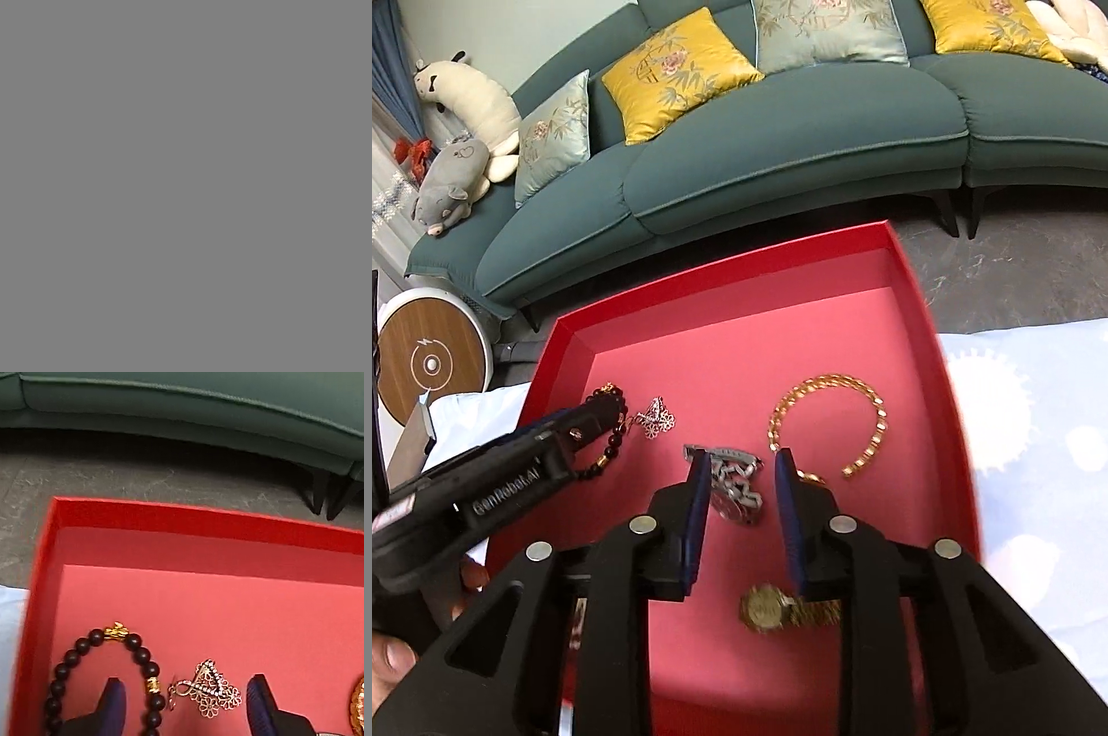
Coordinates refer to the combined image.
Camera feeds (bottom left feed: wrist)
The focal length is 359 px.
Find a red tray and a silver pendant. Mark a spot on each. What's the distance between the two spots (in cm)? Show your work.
Red tray: at (243, 534), depth: about 17.6 cm
Silver pendant: at (208, 690), depth: about 16.6 cm
Gap in the image plane: about 7.7 cm
Depth gap = 17.6 - 16.6 = 1.0 cm
Total distance = sqrt(gap in the image plane^2 + depth gap^2) = sqrt(7.7^2 + 1.0^2) = 7.8 cm
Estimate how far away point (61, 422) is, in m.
0.598
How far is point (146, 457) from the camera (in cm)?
85.9
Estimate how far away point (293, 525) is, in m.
0.171
